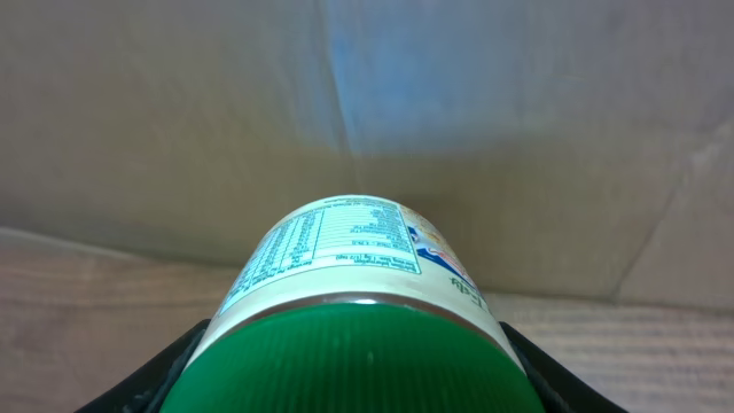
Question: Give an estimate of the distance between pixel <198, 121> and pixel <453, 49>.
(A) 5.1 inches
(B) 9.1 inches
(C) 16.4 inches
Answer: (A)

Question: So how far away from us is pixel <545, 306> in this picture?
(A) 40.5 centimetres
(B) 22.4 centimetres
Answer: (B)

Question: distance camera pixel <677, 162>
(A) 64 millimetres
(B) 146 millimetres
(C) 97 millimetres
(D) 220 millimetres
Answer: (B)

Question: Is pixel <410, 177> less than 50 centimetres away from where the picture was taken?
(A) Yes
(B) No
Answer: (A)

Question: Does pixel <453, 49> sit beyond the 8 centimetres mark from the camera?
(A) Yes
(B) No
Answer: (A)

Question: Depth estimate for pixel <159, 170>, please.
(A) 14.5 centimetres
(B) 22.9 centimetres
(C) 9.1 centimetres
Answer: (B)

